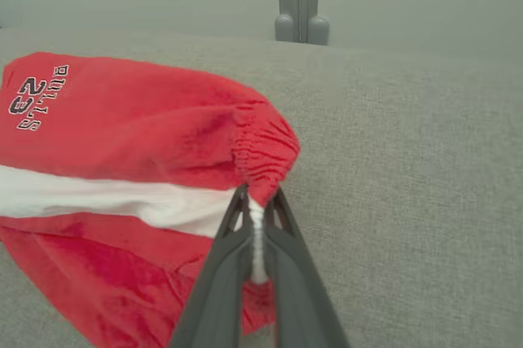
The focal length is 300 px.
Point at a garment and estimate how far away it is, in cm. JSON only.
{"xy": [124, 143], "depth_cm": 15.5}
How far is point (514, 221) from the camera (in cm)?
18.1
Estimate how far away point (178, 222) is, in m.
0.14
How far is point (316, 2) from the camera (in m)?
0.54
